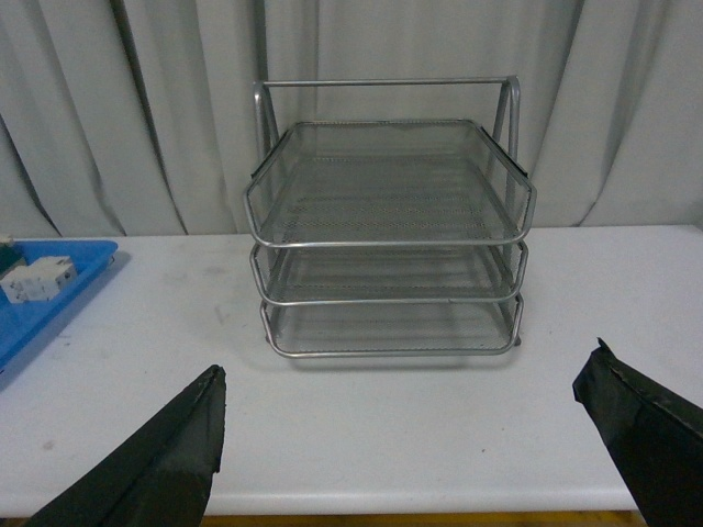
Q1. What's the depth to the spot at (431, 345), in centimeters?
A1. about 50.5 cm

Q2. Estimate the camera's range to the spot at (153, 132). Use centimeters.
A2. about 65.0 cm

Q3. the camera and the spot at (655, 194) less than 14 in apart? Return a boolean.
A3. false

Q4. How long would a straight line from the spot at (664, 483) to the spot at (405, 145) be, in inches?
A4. about 23.9 in

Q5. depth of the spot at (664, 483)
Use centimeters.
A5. about 7.8 cm

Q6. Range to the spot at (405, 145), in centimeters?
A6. about 64.4 cm

